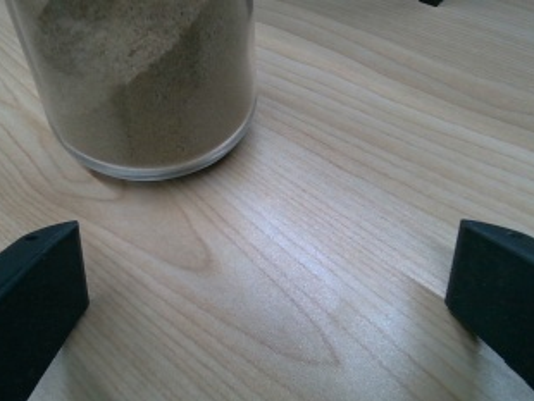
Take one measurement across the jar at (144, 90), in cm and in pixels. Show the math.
Physical span ≈ 7.7 cm
Endpoints: (38, 90), (254, 90)
Span in pixels = 254 - 38 = 216 px
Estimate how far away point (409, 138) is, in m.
0.162
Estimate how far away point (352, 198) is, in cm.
14.4
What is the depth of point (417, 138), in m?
0.162
